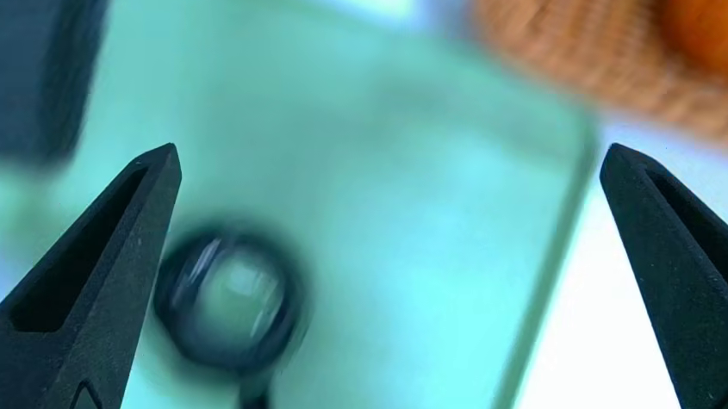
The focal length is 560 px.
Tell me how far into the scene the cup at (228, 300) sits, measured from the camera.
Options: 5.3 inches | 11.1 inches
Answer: 11.1 inches
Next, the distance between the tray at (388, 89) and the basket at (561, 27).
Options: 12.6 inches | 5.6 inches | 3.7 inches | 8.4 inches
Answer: 3.7 inches
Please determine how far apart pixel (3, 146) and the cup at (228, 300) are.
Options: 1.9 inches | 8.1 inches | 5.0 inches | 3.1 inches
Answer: 5.0 inches
